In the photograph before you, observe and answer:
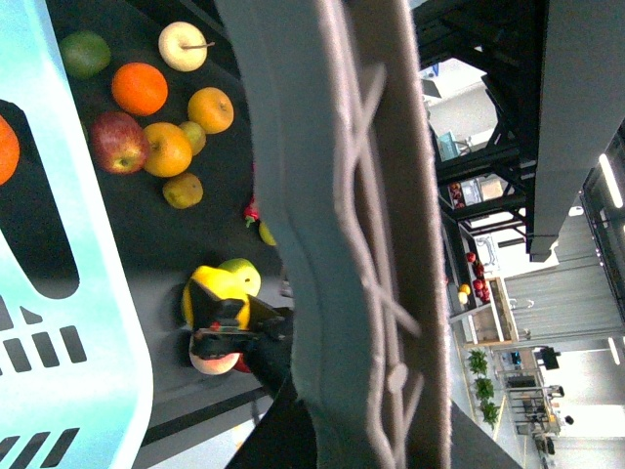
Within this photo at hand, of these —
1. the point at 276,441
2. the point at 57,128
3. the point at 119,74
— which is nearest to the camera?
the point at 276,441

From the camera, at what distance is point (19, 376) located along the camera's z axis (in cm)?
22.1

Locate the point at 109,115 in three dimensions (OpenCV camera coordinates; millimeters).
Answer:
(-264, -160, 505)

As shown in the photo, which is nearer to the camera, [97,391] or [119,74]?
[97,391]

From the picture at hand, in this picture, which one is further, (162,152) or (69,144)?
(162,152)

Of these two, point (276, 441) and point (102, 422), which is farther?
point (102, 422)

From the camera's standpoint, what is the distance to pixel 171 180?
2.009 feet

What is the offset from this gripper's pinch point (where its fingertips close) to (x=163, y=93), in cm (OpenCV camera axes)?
(-23.5, -24.3, 49.0)

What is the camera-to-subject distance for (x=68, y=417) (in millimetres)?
205

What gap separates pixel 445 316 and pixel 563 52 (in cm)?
41.3

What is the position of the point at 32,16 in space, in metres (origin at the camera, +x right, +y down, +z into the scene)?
(-0.130, -0.104, 0.180)

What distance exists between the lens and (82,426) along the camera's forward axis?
0.199 m

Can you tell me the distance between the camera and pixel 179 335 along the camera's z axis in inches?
22.52

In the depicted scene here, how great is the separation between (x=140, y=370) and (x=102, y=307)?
0.129 ft

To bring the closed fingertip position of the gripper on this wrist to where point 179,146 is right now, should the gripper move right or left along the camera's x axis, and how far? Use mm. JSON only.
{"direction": "left", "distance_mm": 207}

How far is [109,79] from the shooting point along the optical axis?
0.574 m

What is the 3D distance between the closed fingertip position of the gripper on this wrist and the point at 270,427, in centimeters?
4.2

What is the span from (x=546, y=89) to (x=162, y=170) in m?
0.511

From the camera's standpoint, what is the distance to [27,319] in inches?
8.58

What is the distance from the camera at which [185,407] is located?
1.805 feet

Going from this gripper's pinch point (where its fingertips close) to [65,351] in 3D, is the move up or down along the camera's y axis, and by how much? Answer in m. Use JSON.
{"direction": "down", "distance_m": 0.040}

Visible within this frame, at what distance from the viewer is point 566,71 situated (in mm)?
392

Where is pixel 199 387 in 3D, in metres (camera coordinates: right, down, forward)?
(-0.168, 0.224, 0.583)

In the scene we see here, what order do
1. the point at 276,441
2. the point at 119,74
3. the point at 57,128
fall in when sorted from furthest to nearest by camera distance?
the point at 119,74 > the point at 57,128 > the point at 276,441

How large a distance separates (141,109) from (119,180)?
0.369 feet

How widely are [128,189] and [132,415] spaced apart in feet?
1.427

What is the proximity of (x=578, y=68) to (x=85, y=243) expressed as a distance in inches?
18.07
